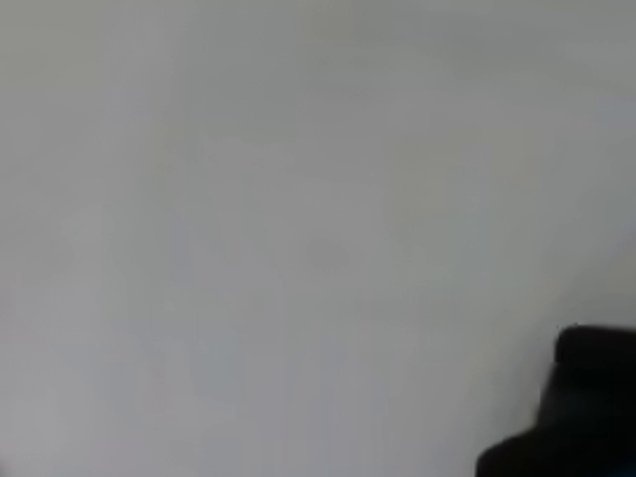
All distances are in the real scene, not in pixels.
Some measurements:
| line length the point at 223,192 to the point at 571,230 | 2.3 inches |
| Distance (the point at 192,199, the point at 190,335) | 0.9 inches |
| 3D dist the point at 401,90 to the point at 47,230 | 2.4 inches |
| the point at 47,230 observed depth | 9.2 inches |
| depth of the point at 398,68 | 9.2 inches |
